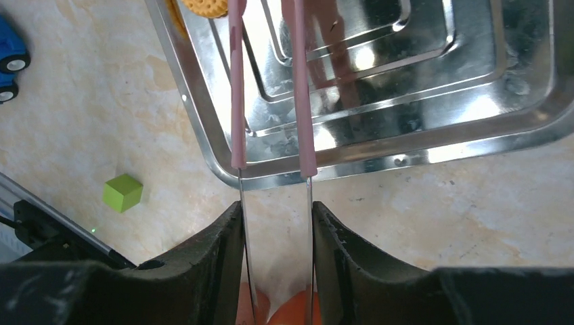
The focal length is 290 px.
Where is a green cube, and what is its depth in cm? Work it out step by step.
Position in the image: (122, 187)
Edges: (114, 178), (131, 206)
Apparent size = √((131 − 114)² + (206 − 178)²) = 33 px
True size ≈ 3.3 cm
Distance = focal length × true size / apparent size = 290 × 3.3 / 33 = 29.0 cm
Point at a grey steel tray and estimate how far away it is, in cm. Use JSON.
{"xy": [441, 81], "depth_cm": 18.0}
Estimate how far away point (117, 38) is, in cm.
25.0
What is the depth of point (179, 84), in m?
0.234
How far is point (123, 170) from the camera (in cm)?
30.5
